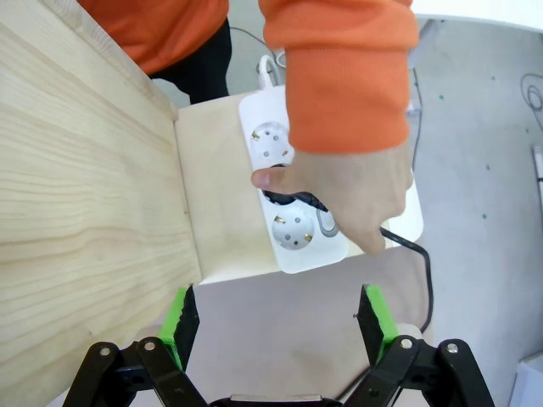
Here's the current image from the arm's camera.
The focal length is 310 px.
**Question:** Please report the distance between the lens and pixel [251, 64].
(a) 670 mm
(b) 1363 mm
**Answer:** (b) 1363 mm

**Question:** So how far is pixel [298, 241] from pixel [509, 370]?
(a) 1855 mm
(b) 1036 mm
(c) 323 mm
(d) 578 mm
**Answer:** (a) 1855 mm

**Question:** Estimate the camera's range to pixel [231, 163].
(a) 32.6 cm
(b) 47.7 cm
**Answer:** (a) 32.6 cm

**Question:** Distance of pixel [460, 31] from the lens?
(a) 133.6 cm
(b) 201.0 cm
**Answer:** (a) 133.6 cm

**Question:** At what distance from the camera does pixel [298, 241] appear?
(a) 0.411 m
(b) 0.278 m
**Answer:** (b) 0.278 m

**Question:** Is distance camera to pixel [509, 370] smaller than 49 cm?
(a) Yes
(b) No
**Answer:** (b) No

